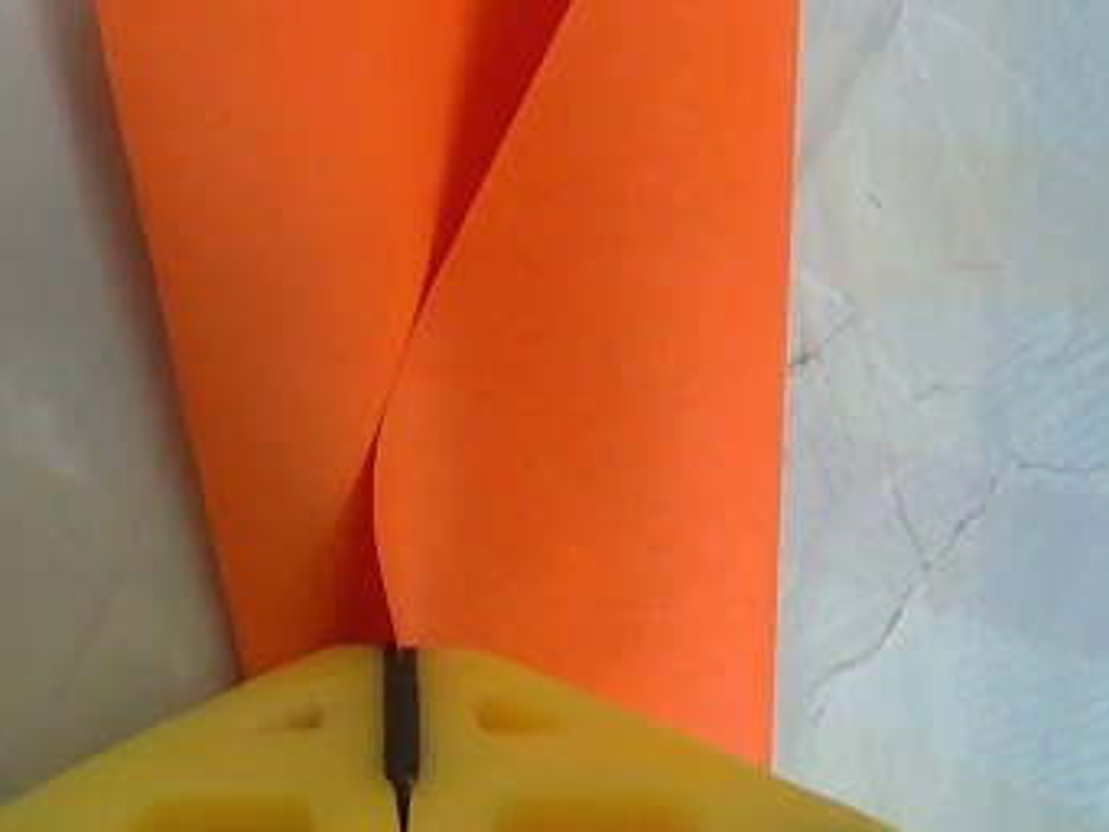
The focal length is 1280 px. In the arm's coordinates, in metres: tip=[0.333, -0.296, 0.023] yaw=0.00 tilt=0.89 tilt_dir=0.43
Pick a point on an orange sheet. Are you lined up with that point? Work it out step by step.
Orange sheet: pixel (460, 102)
Going straight down, the gripper lands at: (358, 701)
Offset right in the image ≈ 0.005 m
Offset up in the image ≈ 0.045 m
Image right, in the arm's axes = (cos(yaw), sin(yaw)) = (cos(0.00), sin(0.00)) = (1.000, 0.000)
Image up, in the arm's axes = (-sin(yaw), cos(yaw)) = (0.000, 1.000)
Move = offset right * image right + offset up * image up = 0.005 * (1.000, 0.000) + 0.045 * (0.000, 1.000) = (0.005, 0.045) m
New position = tip + move = (0.333, -0.296) + (0.005, 0.045) = (0.338, -0.251) m
Distance to move = sqrt(0.005^2 + 0.045^2) = 0.045 m
Lined up (within 0.02 m)? 0.045 >= 0.02, so no
